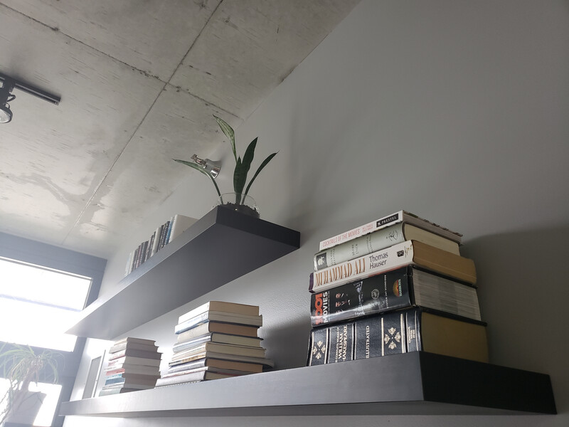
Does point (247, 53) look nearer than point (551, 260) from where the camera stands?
No

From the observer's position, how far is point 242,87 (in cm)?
209

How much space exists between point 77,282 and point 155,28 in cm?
291

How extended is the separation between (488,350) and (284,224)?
0.93 meters

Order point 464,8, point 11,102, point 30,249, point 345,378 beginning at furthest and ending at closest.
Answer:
point 30,249 → point 11,102 → point 464,8 → point 345,378

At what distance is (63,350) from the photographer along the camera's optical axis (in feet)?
12.1

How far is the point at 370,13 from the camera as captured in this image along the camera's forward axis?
1531mm

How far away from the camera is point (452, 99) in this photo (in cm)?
109

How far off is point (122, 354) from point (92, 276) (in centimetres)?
228

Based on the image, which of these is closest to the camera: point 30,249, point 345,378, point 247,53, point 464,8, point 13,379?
point 345,378

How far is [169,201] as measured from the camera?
9.76 feet

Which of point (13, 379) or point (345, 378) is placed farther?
point (13, 379)

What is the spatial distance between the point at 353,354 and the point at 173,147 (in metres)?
2.04

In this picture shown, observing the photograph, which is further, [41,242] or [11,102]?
[41,242]

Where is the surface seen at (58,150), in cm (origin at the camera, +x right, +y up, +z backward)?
(-136, 38, -264)

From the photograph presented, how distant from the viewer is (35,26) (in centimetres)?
185

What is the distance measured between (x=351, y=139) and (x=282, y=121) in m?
0.55

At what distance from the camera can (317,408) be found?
0.90m

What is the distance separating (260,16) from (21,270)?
3205 millimetres

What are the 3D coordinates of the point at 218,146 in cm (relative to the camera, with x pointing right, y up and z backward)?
(-37, 38, -248)

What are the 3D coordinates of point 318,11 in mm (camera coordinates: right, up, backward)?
(129, 768, -1677)

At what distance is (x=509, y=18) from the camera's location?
1.03 metres

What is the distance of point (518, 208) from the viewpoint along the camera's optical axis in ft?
2.83
